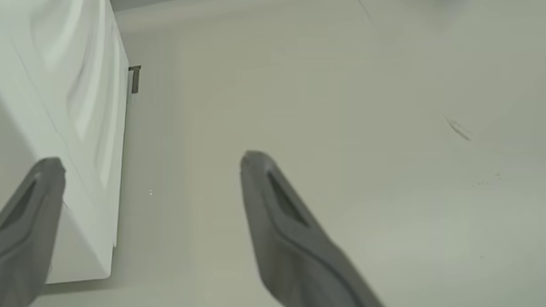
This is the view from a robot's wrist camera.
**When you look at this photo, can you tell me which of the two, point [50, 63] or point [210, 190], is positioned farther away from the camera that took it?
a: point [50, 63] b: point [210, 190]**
b

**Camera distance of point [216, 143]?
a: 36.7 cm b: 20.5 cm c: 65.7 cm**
c

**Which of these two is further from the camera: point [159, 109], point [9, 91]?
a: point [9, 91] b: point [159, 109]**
b

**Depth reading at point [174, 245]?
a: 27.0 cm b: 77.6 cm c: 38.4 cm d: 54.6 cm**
d

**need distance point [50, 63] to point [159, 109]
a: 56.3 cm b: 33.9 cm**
b

